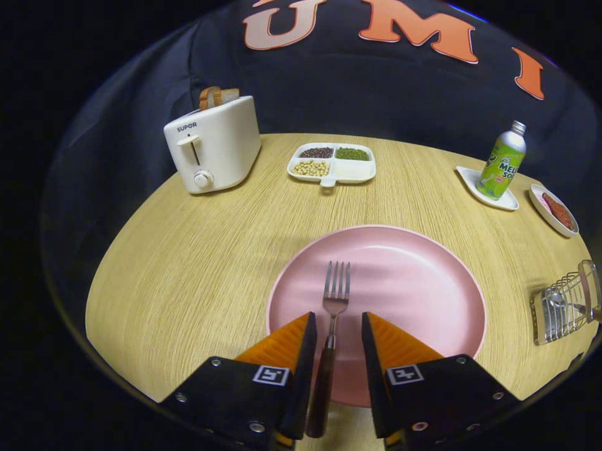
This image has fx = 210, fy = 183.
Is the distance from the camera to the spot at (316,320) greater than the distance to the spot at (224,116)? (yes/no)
no

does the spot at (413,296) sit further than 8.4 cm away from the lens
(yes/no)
yes

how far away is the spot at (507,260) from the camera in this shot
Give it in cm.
17.3 cm

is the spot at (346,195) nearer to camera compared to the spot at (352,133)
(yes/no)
yes

